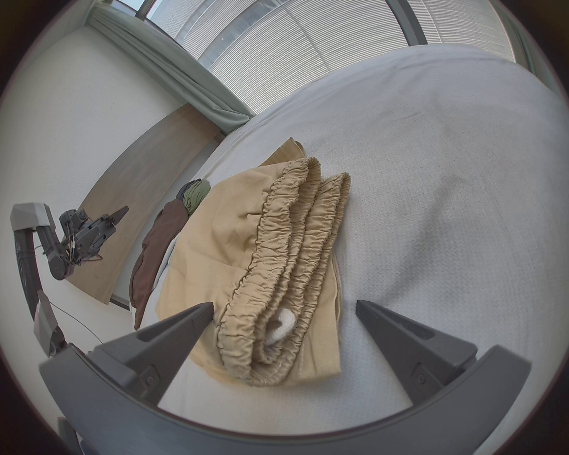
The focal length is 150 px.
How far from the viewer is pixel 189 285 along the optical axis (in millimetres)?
116

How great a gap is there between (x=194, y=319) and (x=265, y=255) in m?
0.054

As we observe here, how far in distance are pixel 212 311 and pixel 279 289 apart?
47 millimetres

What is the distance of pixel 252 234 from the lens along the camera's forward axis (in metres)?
0.108

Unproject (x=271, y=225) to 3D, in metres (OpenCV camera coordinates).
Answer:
(-0.008, -0.002, 0.098)

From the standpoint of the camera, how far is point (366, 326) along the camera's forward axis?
0.063m

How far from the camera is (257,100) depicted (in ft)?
3.209

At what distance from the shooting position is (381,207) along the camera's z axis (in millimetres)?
92

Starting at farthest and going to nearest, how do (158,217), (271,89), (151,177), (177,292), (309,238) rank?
(271,89) → (151,177) → (158,217) → (177,292) → (309,238)

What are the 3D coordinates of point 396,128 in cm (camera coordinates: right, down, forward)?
(11.5, -10.1, 11.7)

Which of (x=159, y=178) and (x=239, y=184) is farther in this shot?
(x=159, y=178)

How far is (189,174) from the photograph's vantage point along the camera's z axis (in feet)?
3.113

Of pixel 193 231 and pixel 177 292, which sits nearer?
pixel 177 292

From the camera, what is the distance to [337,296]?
8.0cm

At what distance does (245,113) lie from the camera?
1021 mm

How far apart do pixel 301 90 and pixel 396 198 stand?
896 mm

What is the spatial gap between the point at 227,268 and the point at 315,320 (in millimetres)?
73

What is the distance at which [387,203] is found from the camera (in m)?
0.091

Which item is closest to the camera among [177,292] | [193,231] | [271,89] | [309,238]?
[309,238]

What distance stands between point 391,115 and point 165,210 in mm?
663

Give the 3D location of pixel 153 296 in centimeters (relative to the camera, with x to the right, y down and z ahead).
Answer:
(-31.6, 16.8, 28.6)

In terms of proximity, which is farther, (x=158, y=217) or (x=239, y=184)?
(x=158, y=217)

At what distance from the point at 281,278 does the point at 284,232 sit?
2.7 centimetres
